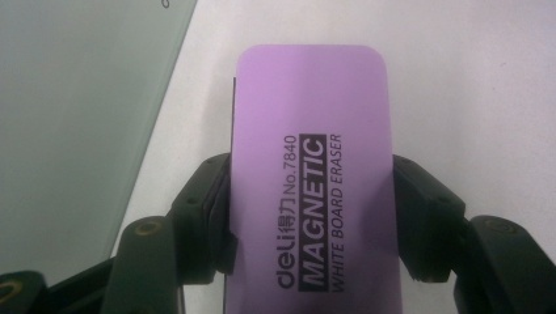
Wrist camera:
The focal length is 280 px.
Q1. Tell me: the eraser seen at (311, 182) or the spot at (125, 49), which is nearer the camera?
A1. That would be the eraser seen at (311, 182).

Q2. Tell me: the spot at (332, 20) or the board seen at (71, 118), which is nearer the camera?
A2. That would be the board seen at (71, 118).

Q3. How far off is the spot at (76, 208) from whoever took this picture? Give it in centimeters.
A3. Close to 9.6 centimeters.

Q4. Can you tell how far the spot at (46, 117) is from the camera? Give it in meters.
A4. Estimated at 0.084 meters.

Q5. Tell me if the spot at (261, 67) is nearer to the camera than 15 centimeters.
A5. Yes

